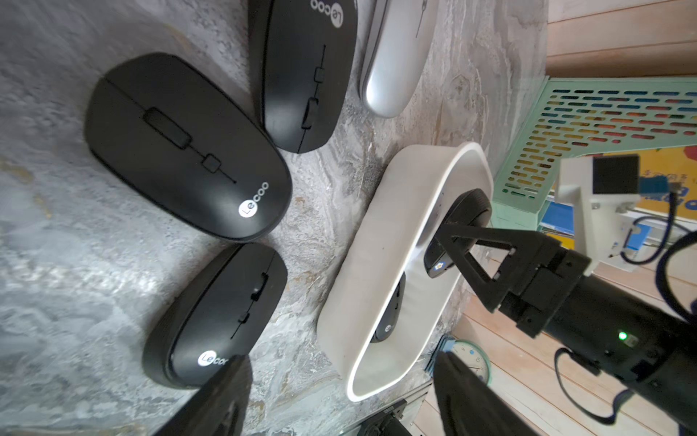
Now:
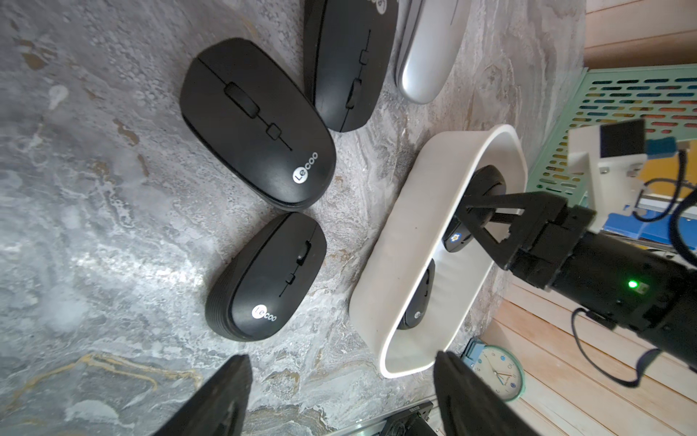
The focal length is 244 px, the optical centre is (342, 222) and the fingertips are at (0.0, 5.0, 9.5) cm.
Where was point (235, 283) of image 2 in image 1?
[176, 330]
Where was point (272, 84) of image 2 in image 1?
[208, 107]
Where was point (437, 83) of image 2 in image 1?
[403, 96]
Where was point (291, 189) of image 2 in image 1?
[238, 223]
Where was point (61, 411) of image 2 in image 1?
out of view
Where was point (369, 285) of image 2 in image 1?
[336, 306]
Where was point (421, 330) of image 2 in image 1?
[392, 342]
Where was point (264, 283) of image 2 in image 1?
[212, 326]
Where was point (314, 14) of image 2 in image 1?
[258, 27]
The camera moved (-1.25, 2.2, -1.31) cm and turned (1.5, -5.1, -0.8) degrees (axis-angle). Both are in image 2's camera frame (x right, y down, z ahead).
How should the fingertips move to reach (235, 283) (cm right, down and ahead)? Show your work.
In image 1: (176, 330)
Lens distortion: small
Without the rotation = (176, 330) rotated by (-1.5, 5.1, 0.8) degrees = (203, 330)
Shift in y = 330 − 283 = 47 px
Pixels from centre = 330 − 222 = 108 px
Depth = (focal length × move down − pixels from centre × move ahead) / shift = (244 × 2.2 − 108 × (-1.31)) / 47 = (536.8 − (-141.48)) / 47 = 678.28 / 47 = 14.4 cm
Right of the camera ≈ -6.3 cm
Down from the camera ≈ 3.4 cm
From the fingertips = (right, down, depth) − fingertips = (-6.3, 3.4, 14.4) − (0.0, 5.0, 9.5) = (-6.3, -1.6, 4.9) cm
Between the fingers? no
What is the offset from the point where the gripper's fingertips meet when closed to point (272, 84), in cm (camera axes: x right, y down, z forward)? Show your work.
In image 1: (208, 107)
Lens distortion: small
Without the rotation = (208, 107) rotated by (-1.5, 5.1, 0.8) degrees = (238, 118)
Shift in x = 238 − 272 = -34 px
Pixels from centre = 238 − 342 = -104 px
Depth = (focal length × move right − pixels from centre × move ahead) / shift = (244 × (-1.25) − (-104) × (-1.31)) / (-34) = (-305 − 136.24) / (-34) = -441.24 / (-34) = 13.0 cm
Right of the camera ≈ -3.7 cm
Down from the camera ≈ -6.9 cm
From the fingertips = (right, down, depth) − fingertips = (-3.7, -6.9, 13.0) − (0.0, 5.0, 9.5) = (-3.7, -11.9, 3.5) cm
Between the fingers? no
